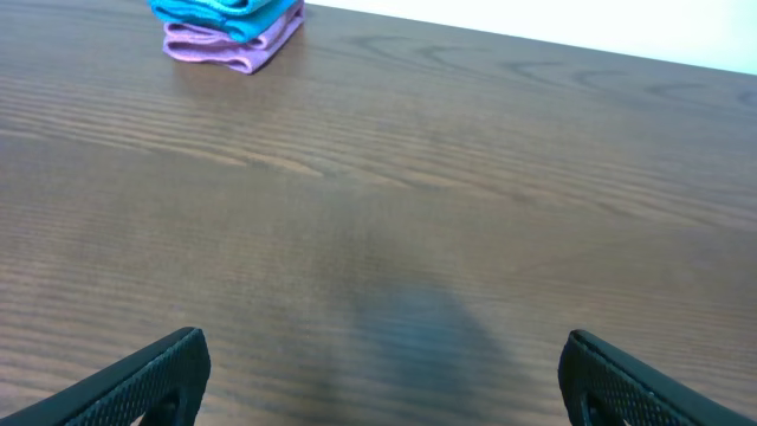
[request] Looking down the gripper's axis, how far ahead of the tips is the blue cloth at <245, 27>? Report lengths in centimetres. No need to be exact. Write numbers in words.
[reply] Thirty-five centimetres.
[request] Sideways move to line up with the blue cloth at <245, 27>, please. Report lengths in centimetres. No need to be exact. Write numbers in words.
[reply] Thirteen centimetres to the left.
